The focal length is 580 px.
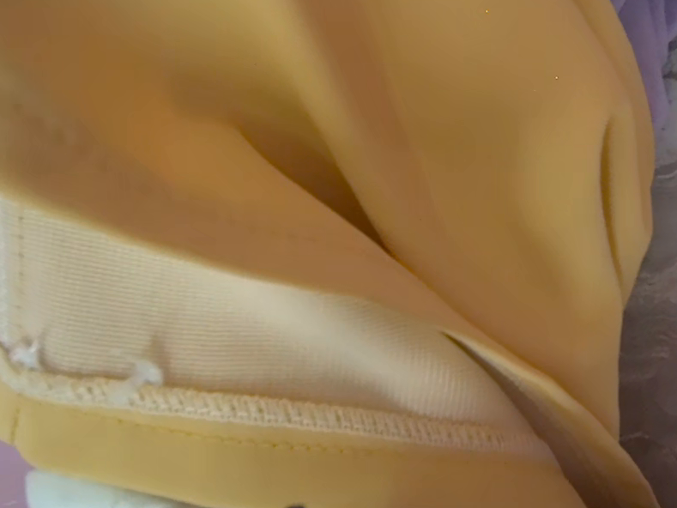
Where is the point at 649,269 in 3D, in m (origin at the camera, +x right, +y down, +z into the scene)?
(0.111, 0.006, 0.187)

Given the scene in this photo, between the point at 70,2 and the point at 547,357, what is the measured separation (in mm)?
116

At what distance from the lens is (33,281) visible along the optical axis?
146mm

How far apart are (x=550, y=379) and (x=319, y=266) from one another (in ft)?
0.21

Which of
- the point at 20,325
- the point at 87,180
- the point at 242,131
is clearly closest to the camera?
the point at 87,180

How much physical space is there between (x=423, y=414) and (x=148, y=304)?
65 millimetres

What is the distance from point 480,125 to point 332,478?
0.264 ft

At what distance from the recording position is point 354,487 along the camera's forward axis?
13.4 centimetres

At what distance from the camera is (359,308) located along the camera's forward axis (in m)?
0.13

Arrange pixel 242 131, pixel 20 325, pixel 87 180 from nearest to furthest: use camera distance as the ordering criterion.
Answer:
pixel 87 180, pixel 242 131, pixel 20 325

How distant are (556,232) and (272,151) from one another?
0.07 meters

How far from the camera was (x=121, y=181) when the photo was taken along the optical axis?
10.6 centimetres

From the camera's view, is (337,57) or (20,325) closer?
(337,57)

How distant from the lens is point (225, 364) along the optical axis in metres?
0.14

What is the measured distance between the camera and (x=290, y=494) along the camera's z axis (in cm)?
13.5

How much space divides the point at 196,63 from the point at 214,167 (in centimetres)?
1.9

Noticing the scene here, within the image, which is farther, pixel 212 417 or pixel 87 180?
pixel 212 417

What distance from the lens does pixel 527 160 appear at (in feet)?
0.42

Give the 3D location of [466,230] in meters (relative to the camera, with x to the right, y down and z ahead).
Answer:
(0.030, -0.005, 0.131)

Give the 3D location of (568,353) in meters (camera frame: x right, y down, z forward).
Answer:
(0.058, 0.024, 0.139)

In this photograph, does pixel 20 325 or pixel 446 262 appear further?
pixel 20 325

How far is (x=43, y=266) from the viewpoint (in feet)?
0.47

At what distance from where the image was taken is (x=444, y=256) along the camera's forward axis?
12.9cm
